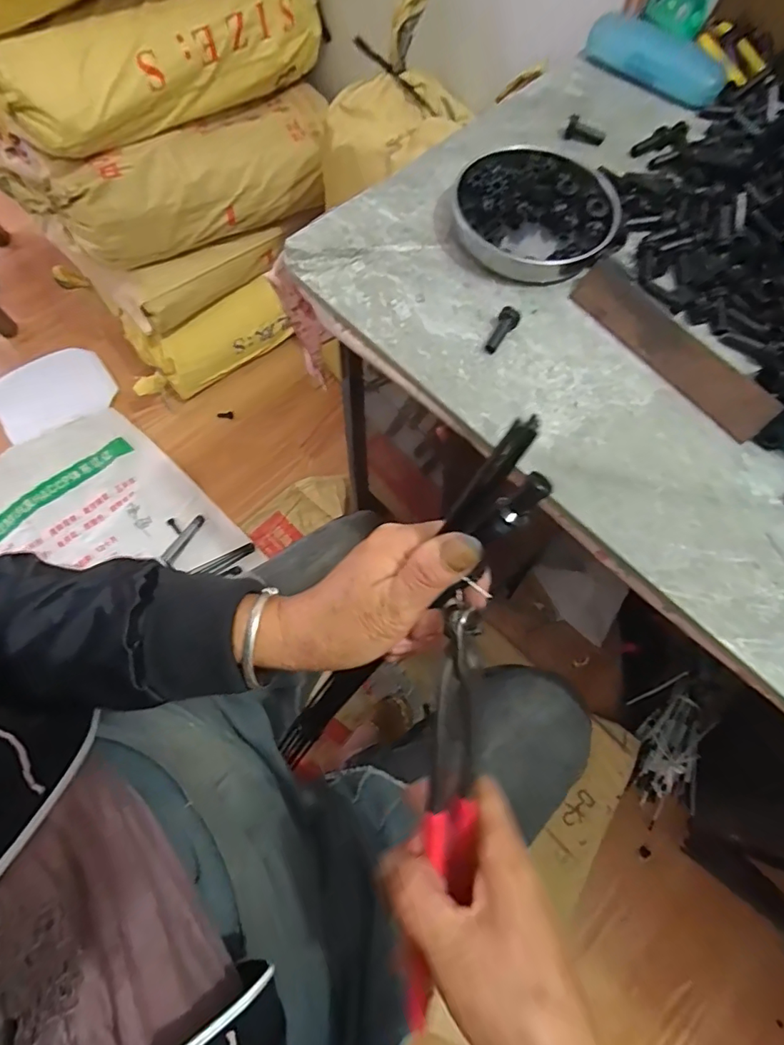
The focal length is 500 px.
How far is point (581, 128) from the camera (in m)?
0.484
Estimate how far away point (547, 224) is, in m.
0.427
